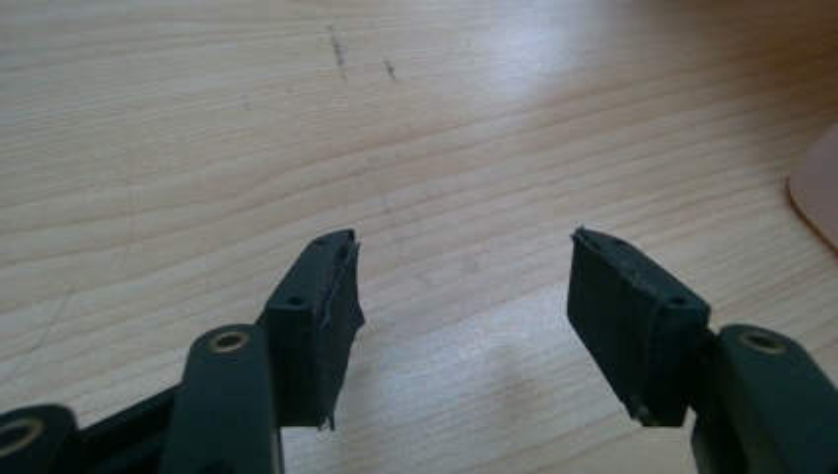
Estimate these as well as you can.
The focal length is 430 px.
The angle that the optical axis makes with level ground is 59°.
